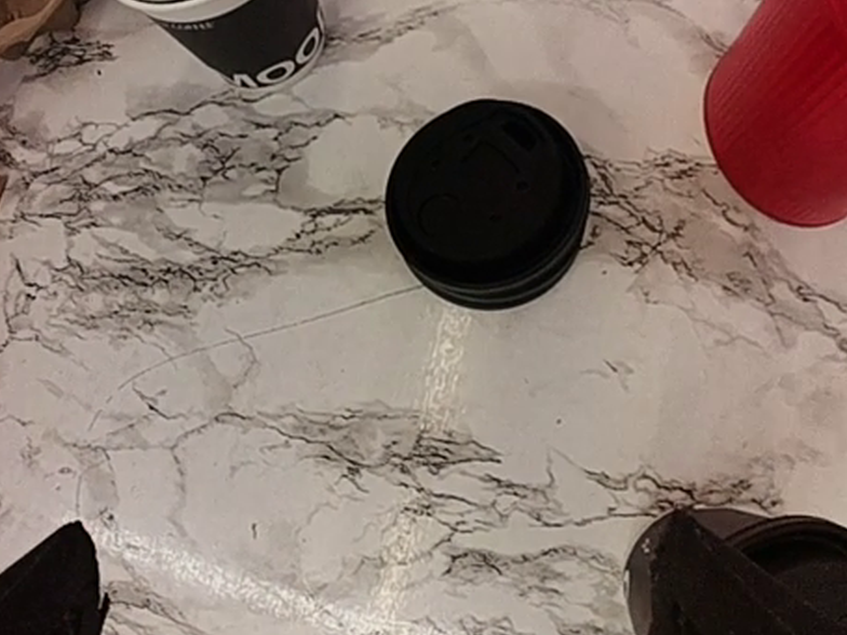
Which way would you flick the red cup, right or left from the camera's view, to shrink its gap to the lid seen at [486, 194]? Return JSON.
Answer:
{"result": "left"}
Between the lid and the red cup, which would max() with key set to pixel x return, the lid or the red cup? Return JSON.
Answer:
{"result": "the red cup"}
